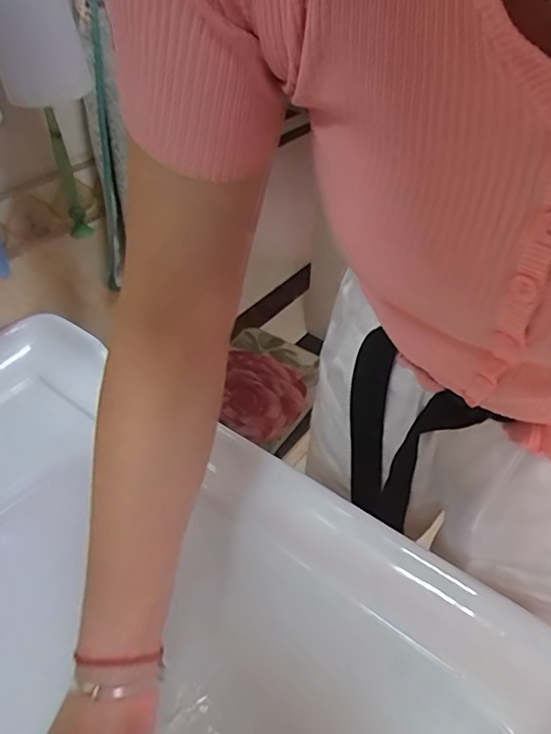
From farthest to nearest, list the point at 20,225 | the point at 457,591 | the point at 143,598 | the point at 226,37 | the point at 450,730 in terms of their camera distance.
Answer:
1. the point at 20,225
2. the point at 457,591
3. the point at 450,730
4. the point at 143,598
5. the point at 226,37

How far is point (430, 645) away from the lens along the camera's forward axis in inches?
17.42

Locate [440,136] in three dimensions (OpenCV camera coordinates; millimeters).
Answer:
(62, -87, 203)

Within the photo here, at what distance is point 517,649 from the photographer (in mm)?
420

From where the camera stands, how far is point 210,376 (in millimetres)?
363

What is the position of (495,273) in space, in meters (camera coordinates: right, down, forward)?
(0.092, -0.039, 0.224)

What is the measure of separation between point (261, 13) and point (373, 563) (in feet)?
1.362

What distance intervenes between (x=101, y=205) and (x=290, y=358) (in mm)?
1115

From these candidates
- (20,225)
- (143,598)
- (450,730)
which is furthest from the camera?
(20,225)

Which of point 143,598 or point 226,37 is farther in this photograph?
point 143,598

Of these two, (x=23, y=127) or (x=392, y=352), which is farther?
(x=23, y=127)

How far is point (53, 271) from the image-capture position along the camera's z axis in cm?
63.3

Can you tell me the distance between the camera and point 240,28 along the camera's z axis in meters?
0.217

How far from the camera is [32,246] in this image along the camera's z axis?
58.9 cm

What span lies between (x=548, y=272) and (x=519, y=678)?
35.1cm

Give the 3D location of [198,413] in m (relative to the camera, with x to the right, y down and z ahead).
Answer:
(-0.052, 0.031, 0.364)

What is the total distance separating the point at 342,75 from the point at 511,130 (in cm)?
6.8

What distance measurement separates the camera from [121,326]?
1.144 ft

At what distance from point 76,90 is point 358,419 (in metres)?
0.395

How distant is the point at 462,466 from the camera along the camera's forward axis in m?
0.439

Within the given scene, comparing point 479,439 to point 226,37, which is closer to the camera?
point 226,37

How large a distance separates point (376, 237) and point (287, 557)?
0.318m

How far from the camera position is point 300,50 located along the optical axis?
0.209 metres
